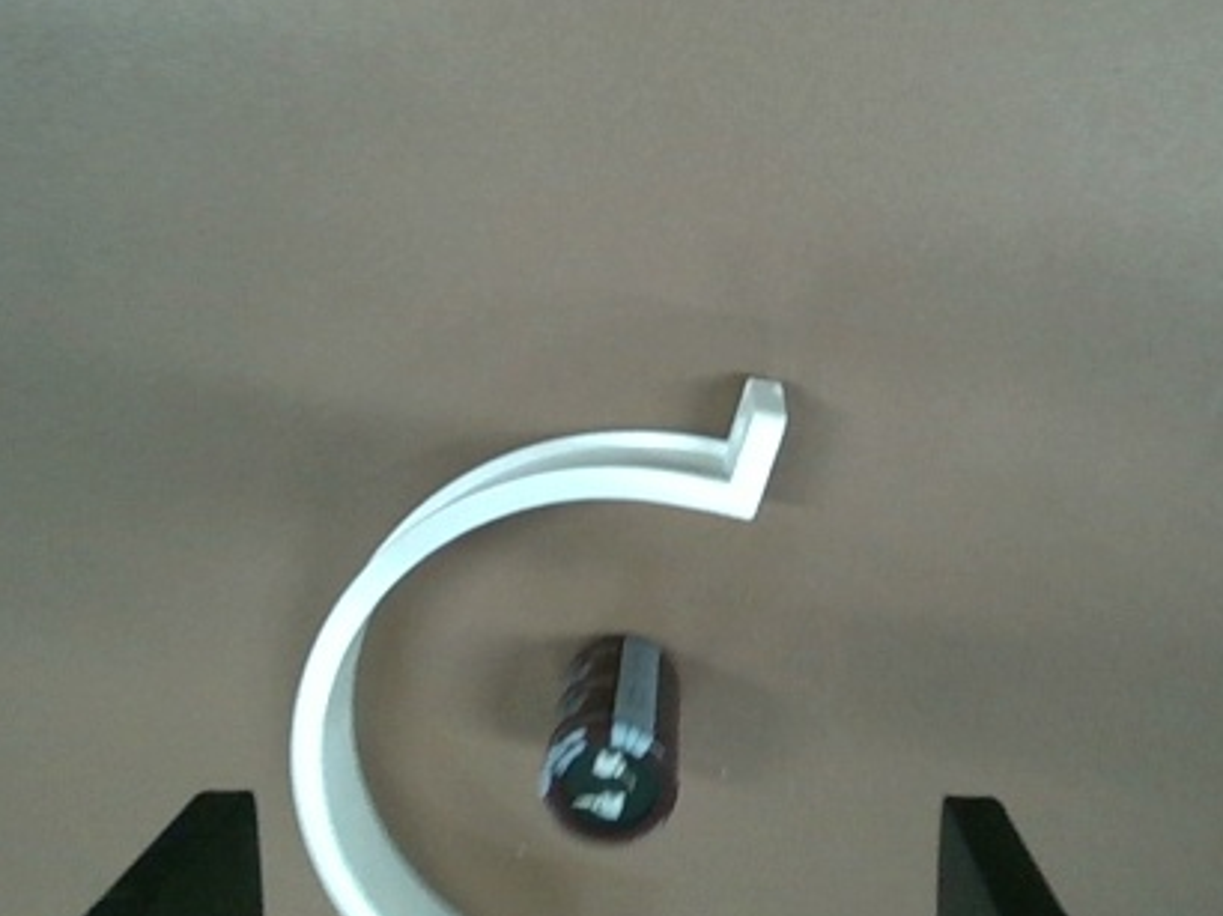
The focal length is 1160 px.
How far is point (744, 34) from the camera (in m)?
0.249
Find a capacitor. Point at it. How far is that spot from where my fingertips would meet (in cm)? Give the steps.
Where the fingertips would meet: at (599, 861), depth ≈ 16.4 cm
Capacitor: at (612, 747), depth ≈ 24.4 cm
Forward = object depth - fingertip depth = 24.4 - 16.4 = 8.0 cm
Right of the fingertips ≈ -0.2 cm
Down from the fingertips ≈ 0.6 cm
Distance = √(forward² + right² + down²) = √(8.0² + (-0.2)² + 0.6²) = 8.0 cm
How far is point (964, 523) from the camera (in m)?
0.276
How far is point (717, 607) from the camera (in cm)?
28.4
